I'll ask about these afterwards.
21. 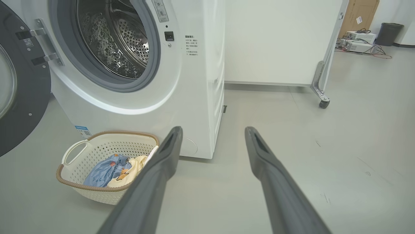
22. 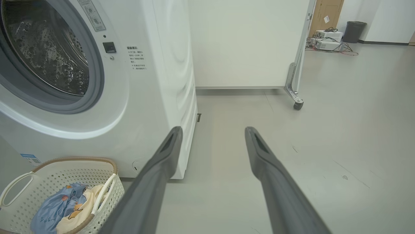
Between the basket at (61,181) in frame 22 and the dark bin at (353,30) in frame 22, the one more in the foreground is the basket.
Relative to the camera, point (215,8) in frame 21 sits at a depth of 455 mm.
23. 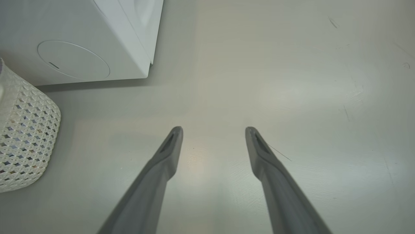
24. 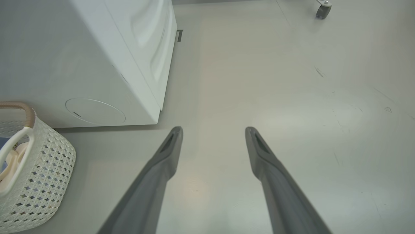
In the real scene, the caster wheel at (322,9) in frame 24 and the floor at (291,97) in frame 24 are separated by 468 mm, point to point.
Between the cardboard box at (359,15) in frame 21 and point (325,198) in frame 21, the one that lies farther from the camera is the cardboard box at (359,15) in frame 21.
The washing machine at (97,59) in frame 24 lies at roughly 213 mm from the camera.
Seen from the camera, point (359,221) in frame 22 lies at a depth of 439 mm.
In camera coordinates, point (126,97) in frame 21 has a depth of 529 mm.
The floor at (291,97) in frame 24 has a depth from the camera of 430 mm.
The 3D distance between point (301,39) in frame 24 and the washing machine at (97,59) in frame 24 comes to 636 mm.
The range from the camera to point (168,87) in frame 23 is 349 mm.
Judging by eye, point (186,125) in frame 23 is 316 mm from the camera.
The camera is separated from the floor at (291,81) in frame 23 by 340 mm.
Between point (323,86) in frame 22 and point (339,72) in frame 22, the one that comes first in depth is point (323,86) in frame 22.
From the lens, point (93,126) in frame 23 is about 324 mm away.
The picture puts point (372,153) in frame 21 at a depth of 635 mm.
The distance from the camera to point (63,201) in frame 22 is 450 mm.
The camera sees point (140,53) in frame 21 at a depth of 707 mm.
